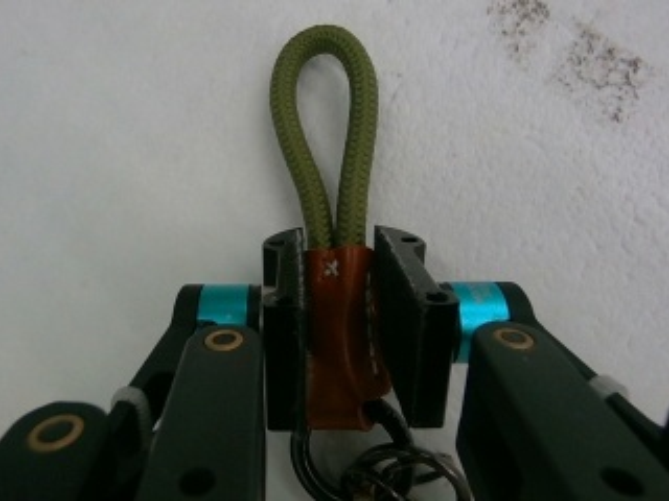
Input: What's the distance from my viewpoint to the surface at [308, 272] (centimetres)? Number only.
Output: 9.5
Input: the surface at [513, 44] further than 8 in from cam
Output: no
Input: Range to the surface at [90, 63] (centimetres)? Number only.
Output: 13.6
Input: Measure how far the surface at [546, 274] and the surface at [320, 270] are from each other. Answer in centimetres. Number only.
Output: 5.9
